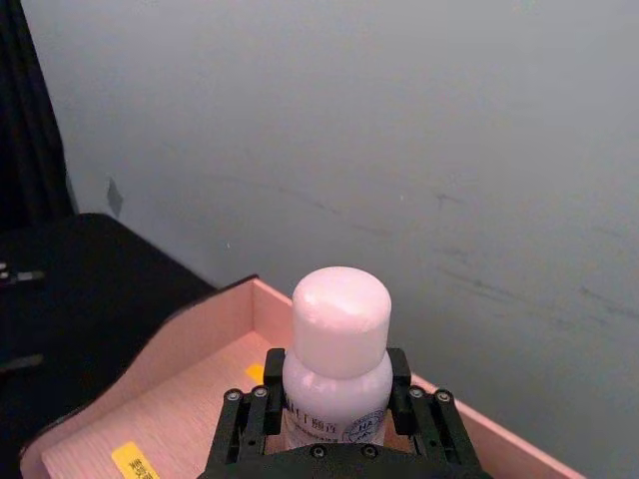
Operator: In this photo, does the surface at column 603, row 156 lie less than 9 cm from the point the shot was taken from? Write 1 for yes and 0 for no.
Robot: 0
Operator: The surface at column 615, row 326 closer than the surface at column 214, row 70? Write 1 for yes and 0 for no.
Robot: 1
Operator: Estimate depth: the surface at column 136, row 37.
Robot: approximately 51 cm
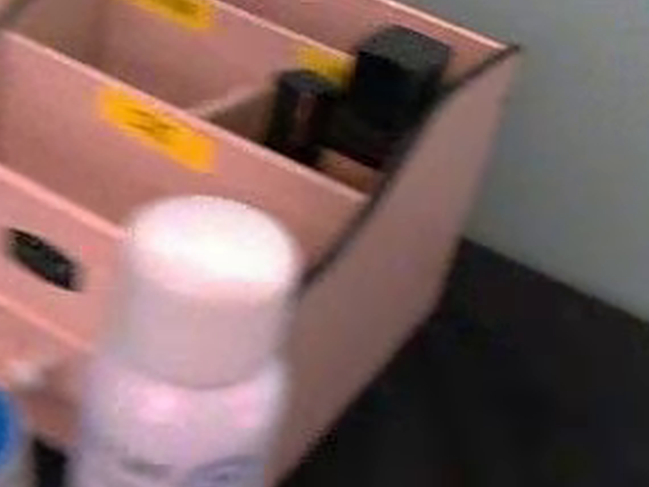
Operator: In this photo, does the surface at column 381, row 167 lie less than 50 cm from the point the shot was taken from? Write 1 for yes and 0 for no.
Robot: 1
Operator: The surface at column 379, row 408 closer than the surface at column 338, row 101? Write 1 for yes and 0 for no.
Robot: 0
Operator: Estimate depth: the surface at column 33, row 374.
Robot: approximately 31 cm
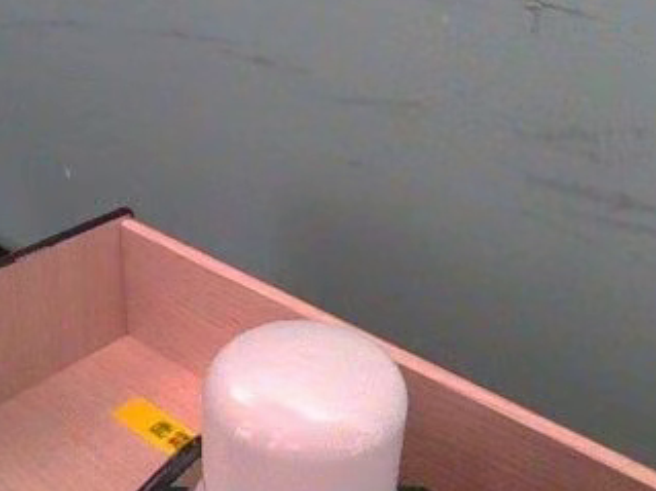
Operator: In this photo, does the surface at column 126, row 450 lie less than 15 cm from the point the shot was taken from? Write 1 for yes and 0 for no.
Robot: 0
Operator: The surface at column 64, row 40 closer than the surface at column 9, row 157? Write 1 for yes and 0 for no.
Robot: 1
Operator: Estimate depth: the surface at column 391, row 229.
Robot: approximately 35 cm
